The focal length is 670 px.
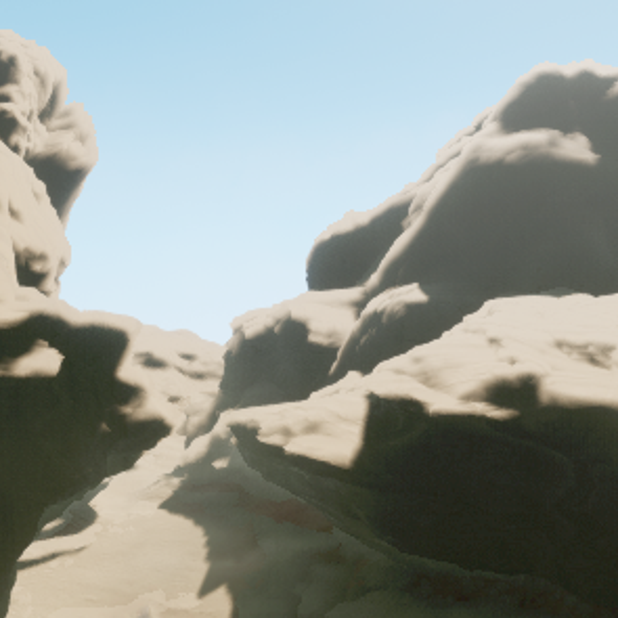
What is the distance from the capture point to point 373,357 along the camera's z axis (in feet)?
211

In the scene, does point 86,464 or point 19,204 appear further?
point 19,204

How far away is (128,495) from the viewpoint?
245ft

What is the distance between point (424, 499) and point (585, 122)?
5527 centimetres

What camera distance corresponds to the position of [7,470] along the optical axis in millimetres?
26800

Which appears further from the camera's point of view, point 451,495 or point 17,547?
point 451,495

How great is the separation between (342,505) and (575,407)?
15559 mm

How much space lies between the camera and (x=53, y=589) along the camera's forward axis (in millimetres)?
54048

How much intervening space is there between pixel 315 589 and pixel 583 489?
2399cm

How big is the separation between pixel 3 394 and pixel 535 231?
55.3 metres

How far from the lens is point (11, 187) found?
36.9m

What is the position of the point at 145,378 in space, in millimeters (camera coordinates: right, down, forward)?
(-7320, 2832, 30639)

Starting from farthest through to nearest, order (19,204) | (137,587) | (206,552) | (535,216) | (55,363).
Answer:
1. (535,216)
2. (206,552)
3. (137,587)
4. (19,204)
5. (55,363)

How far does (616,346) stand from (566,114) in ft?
156

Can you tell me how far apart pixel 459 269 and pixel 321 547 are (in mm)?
29793

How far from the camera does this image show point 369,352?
6441 cm

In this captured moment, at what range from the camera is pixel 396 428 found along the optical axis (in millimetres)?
38530

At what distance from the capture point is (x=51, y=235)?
1566 inches

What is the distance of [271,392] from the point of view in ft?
246

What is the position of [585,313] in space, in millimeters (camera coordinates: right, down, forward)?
(17888, -118, 44876)

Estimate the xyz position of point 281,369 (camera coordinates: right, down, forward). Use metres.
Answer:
(-3.20, 6.26, 78.81)

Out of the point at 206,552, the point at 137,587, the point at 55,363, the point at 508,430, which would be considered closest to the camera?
the point at 55,363

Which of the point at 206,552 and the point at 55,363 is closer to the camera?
the point at 55,363
